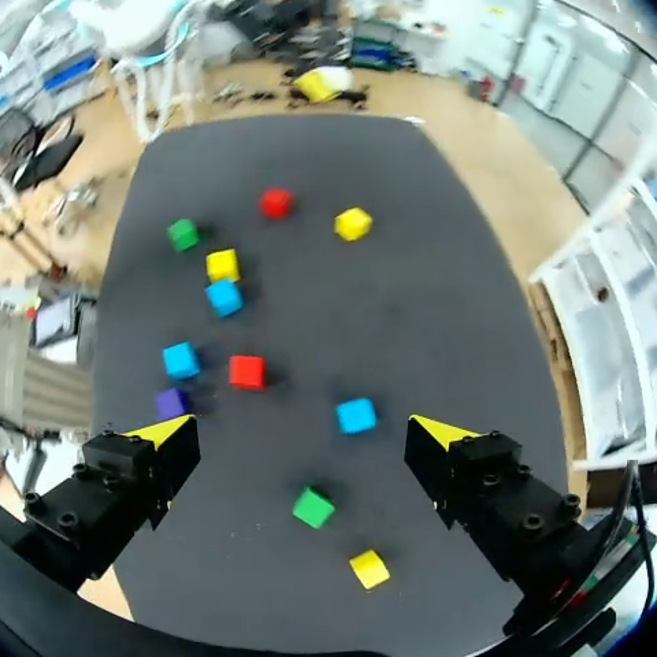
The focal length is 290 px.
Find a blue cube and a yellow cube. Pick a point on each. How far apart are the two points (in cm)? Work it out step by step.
Blue cube: pixel (356, 416), depth ≈ 28.3 cm
Yellow cube: pixel (351, 225), depth ≈ 38.7 cm
Difference across the image ≈ 23.1 cm
Depth difference = 38.7 - 28.3 = 10.4 cm
Straight-line distance = sqrt(difference across the image^2 + depth difference^2) = sqrt(23.1^2 + 10.4^2) = 25.3 cm
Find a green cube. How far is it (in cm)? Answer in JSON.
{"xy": [314, 509], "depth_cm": 24.1}
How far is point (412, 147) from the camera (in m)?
0.529
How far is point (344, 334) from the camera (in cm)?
34.8
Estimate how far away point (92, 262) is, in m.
1.171
